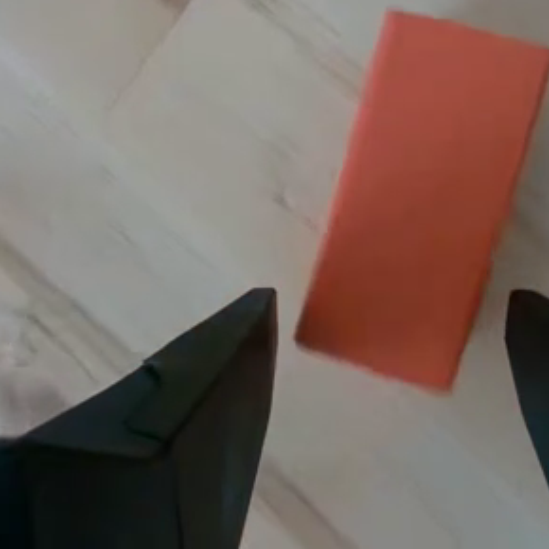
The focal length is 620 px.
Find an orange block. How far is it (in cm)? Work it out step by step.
Pixel: (453, 91)
Endpoints: (370, 368), (472, 29)
Apparent size = √((472 − 370)² + (368 − 29)²) = 354 px
Actual size ≈ 5.7 cm
Depth = focal length × actual size ÷ apparent size = 620 × 5.7 ÷ 354 = 10.0 cm
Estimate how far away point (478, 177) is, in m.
0.098
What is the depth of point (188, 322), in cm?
13.8
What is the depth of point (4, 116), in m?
0.146
